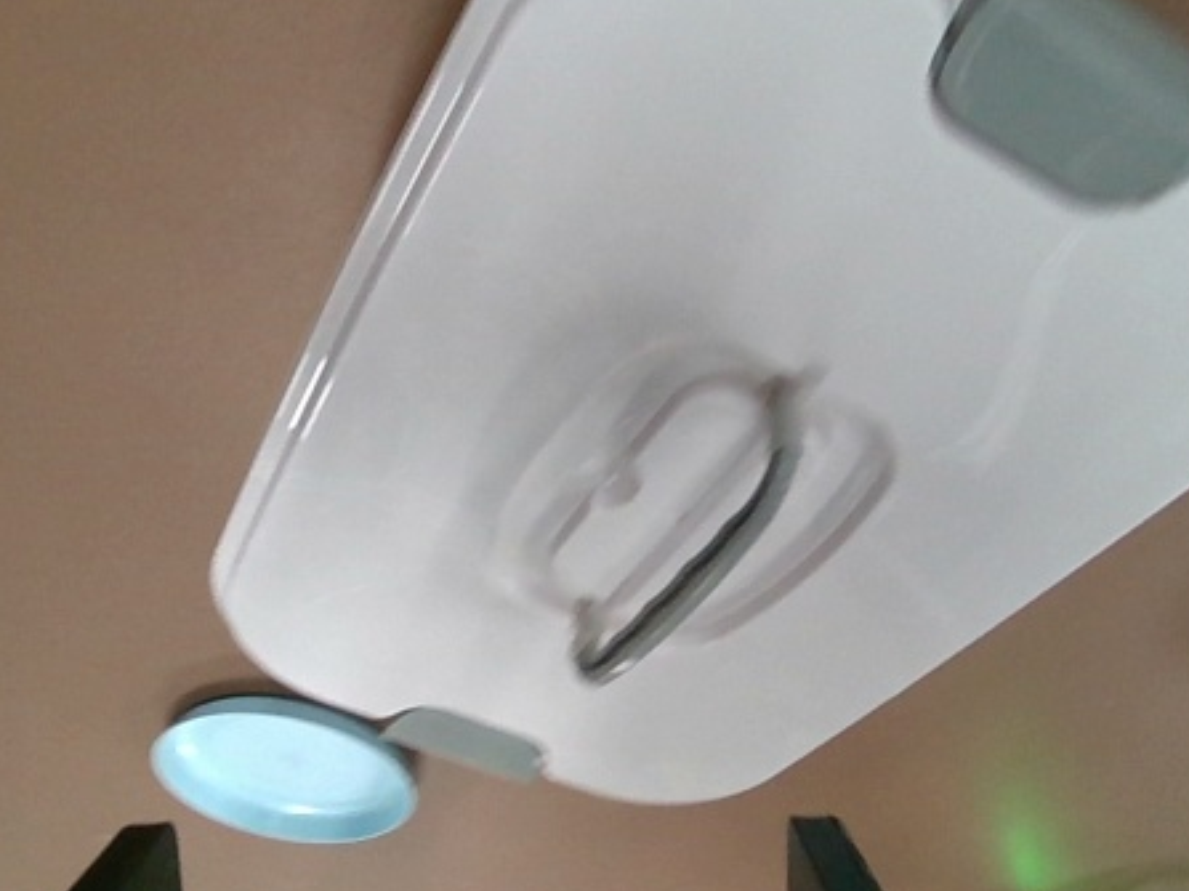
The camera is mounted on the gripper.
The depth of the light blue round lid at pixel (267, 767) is 0.723 metres.
